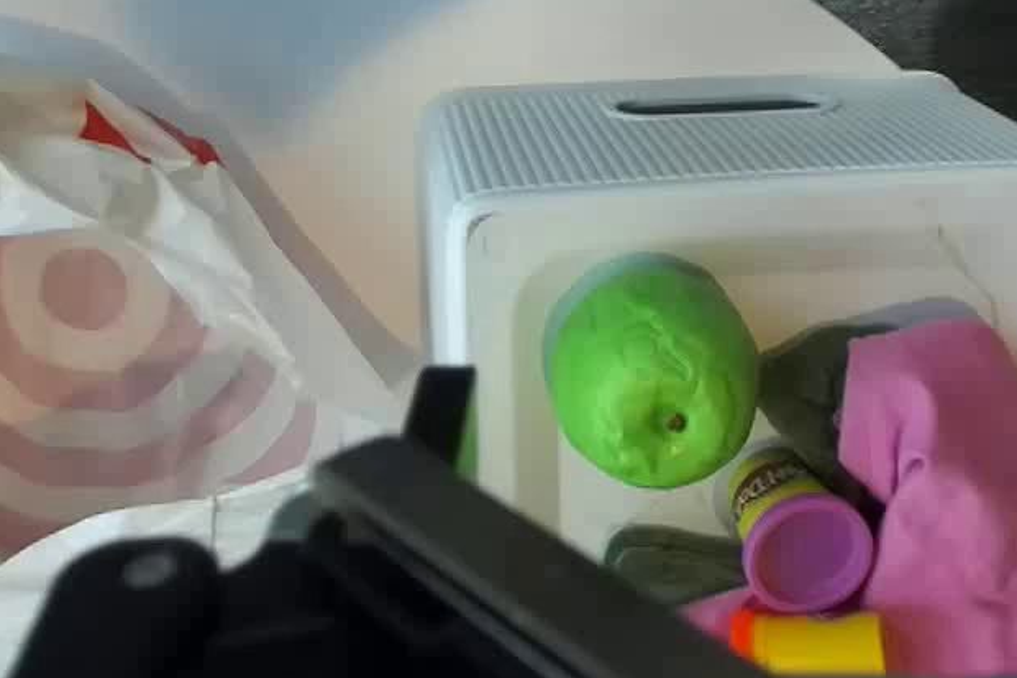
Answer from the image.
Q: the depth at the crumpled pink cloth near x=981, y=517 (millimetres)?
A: The crumpled pink cloth near x=981, y=517 appears at a camera distance of 443 millimetres.
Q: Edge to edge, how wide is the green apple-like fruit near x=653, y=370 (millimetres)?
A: Edge to edge, the green apple-like fruit near x=653, y=370 spans 80 millimetres.
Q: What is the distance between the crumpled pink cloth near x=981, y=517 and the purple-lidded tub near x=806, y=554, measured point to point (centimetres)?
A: The crumpled pink cloth near x=981, y=517 and the purple-lidded tub near x=806, y=554 are 6.6 centimetres apart.
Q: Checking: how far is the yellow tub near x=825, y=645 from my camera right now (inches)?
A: From the viewpoint of this photo, the yellow tub near x=825, y=645 is 17.9 inches away.
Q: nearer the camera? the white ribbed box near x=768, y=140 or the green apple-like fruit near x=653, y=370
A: Checking the white ribbed box near x=768, y=140 against the green apple-like fruit near x=653, y=370, the one with less depth is the green apple-like fruit.
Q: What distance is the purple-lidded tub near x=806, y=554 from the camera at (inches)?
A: From the viewpoint of this photo, the purple-lidded tub near x=806, y=554 is 18.2 inches away.
